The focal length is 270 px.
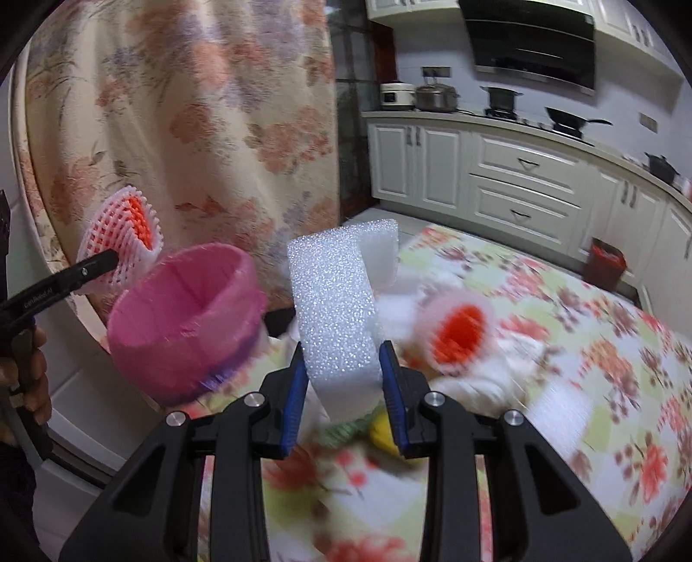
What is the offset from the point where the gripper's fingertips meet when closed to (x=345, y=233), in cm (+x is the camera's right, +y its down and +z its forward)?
(-0.1, -6.4, 1.4)

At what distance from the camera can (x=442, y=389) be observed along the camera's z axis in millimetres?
195

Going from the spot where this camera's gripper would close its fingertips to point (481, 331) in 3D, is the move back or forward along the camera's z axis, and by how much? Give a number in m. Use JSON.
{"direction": "forward", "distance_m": 0.077}

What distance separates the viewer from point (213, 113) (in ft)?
1.080

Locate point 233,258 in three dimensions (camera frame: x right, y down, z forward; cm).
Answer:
(-17.1, -4.0, 38.6)

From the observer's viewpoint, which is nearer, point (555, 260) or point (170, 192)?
point (170, 192)

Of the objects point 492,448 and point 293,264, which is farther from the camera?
point 293,264

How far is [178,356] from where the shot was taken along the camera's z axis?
23.4 cm

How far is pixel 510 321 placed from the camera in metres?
0.300

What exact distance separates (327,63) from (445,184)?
4.347 ft

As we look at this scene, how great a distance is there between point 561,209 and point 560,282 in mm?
1247

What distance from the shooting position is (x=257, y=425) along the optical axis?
71 millimetres

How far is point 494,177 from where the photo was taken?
51.89 inches

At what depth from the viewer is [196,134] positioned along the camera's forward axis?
1.094 ft

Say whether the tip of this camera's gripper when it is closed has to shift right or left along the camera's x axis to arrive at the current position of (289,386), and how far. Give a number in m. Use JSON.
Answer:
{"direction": "left", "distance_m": 0.021}

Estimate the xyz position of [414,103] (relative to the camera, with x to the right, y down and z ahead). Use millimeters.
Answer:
(499, -1294, 1541)

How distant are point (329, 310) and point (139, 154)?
0.438 m

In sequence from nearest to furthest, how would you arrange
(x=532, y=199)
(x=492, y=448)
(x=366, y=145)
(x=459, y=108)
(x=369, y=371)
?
(x=492, y=448) → (x=369, y=371) → (x=532, y=199) → (x=459, y=108) → (x=366, y=145)

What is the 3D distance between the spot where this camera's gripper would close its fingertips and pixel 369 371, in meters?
0.033

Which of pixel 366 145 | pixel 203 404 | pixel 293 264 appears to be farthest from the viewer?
pixel 366 145

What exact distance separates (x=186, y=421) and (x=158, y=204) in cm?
44.3

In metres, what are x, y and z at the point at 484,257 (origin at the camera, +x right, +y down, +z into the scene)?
(0.242, -0.047, 0.417)

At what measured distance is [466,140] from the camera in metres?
1.311

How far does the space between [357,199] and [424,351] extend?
6.725 ft

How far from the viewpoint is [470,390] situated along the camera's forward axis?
186 millimetres

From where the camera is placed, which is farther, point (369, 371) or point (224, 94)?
point (224, 94)

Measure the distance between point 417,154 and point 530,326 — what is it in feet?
5.286
